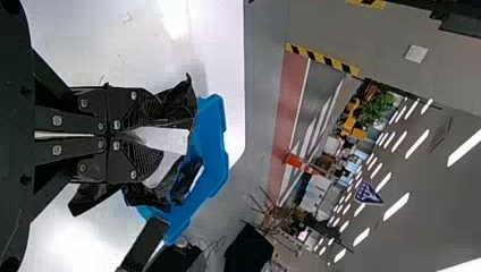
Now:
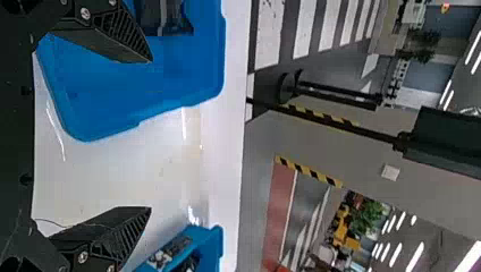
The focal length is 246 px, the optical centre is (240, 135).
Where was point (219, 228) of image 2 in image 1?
[218, 96]
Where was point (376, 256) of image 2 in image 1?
[379, 144]
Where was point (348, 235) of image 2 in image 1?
[356, 126]
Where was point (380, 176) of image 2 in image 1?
[404, 58]
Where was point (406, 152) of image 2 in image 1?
[446, 19]
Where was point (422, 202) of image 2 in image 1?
[444, 85]
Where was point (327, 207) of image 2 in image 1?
[338, 101]
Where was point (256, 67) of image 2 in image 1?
out of view
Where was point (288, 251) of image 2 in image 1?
[298, 140]
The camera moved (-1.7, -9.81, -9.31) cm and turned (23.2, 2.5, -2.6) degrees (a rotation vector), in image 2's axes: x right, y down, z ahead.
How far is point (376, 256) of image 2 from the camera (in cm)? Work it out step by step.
Same point in image 1: (379, 144)
Lens distortion: small
Corrected for the turn = (379, 144) rotated by (-23.2, -2.5, 2.6) degrees = (376, 257)
Parallax in y = 257 - 256 = 1 px, too small to triangulate
Estimated depth: about 865.9 cm
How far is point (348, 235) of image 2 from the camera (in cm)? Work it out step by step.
Same point in image 1: (356, 126)
Lens distortion: small
Corrected for the turn = (356, 126) rotated by (-23.2, -2.5, 2.6) degrees = (349, 235)
Parallax in x = 349 - 348 = 1 px, too small to triangulate
Estimated depth: about 941.0 cm
